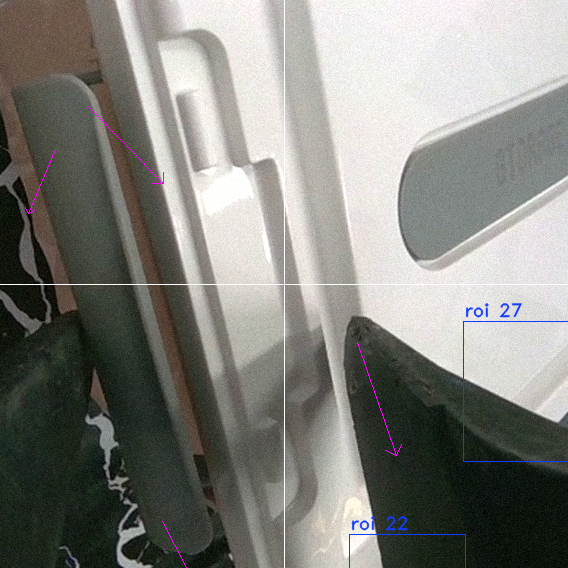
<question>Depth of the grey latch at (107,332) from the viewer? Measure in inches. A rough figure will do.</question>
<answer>5 in</answer>
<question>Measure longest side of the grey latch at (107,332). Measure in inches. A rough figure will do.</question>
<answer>4 in</answer>
